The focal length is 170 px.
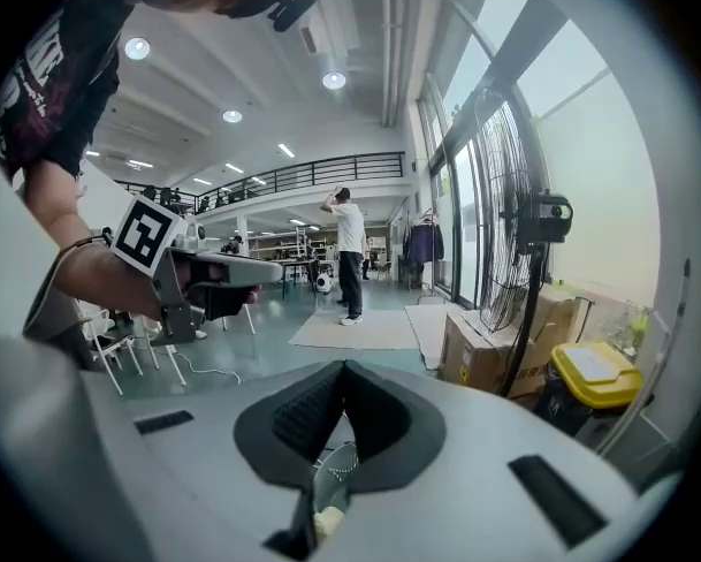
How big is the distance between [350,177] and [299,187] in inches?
57.05

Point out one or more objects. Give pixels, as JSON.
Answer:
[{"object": "cream cloth", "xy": [328, 518]}, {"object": "basket", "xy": [336, 460]}]

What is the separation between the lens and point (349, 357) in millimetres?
1447

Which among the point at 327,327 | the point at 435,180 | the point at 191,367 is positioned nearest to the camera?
the point at 191,367

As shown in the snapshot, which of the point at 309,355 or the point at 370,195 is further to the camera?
the point at 370,195

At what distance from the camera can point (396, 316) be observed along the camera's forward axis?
228.5 cm

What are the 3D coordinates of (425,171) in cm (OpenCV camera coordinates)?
(157.3, -227.1, 310.3)

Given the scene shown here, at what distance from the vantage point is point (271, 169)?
4477 mm

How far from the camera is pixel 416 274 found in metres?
3.760

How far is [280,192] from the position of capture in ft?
14.461

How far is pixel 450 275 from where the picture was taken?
3.071 meters

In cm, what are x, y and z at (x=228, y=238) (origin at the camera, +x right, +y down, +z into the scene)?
(-479.5, -165.1, 585.6)

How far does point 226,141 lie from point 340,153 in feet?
12.077

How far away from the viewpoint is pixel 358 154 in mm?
4069

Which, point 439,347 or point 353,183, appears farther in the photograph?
point 353,183

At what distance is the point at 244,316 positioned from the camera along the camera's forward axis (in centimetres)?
241.9

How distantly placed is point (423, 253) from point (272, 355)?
2.687 metres

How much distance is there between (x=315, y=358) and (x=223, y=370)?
2.689 ft
